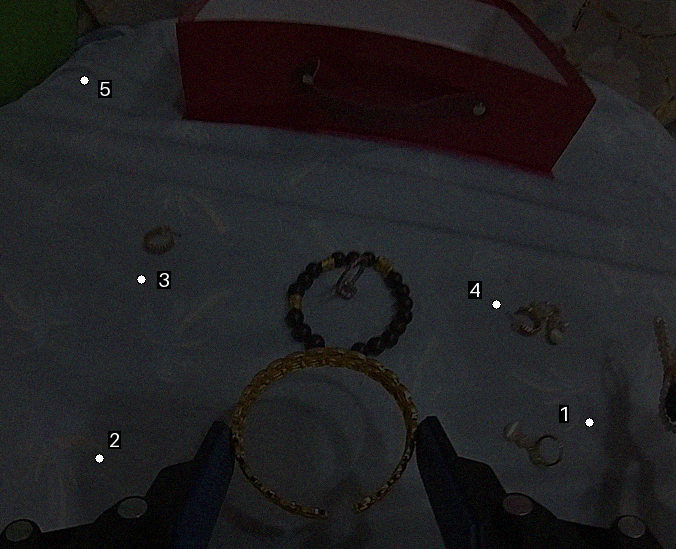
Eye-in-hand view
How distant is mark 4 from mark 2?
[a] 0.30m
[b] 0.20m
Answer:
b
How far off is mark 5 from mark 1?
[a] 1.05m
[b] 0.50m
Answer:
b
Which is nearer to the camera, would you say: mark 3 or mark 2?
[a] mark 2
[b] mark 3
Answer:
a
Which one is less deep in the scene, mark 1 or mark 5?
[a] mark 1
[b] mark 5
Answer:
a
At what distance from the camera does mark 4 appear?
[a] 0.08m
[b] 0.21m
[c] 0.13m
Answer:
b
